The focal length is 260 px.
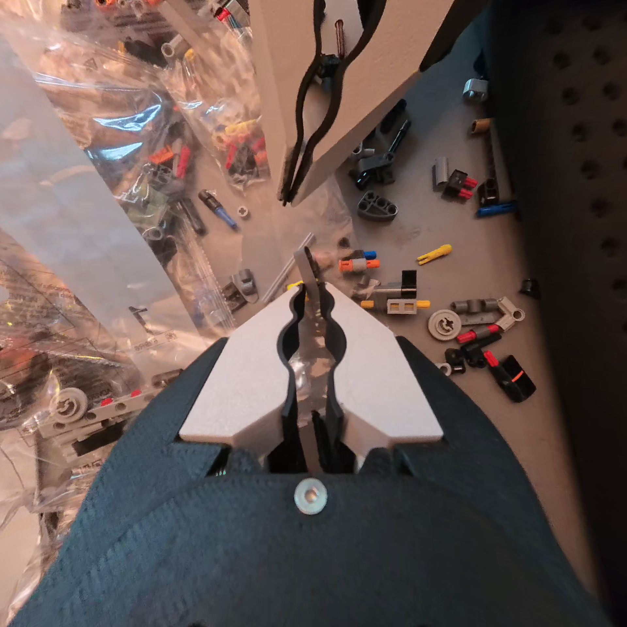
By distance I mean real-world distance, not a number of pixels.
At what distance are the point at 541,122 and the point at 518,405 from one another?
0.533 ft

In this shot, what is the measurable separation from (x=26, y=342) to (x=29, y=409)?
0.039m

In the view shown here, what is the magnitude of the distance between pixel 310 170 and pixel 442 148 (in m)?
0.121

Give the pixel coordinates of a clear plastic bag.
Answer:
[210,142]

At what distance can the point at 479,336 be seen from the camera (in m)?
0.156

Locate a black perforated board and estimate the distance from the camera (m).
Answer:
(559,203), 0.144 m

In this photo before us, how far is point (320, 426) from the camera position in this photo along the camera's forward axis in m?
0.162

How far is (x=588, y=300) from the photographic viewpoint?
13.9 centimetres

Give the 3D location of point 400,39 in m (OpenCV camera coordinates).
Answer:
(0.027, -0.085, 0.081)

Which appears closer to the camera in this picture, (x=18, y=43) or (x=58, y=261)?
(x=58, y=261)

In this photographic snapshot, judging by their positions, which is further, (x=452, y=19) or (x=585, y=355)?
(x=585, y=355)

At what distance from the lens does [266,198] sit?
0.583 feet

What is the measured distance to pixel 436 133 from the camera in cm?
17.4

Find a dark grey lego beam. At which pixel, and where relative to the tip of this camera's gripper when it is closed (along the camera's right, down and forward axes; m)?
(307, 268), offset (-0.004, -0.011, 0.000)

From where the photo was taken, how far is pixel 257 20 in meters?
0.082

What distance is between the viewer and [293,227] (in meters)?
0.175

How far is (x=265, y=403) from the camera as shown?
0.071 metres

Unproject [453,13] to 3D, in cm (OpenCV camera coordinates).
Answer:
(4.1, -8.9, 7.8)

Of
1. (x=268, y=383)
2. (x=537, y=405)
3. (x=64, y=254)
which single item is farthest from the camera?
(x=537, y=405)

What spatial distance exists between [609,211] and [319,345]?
17.4 cm
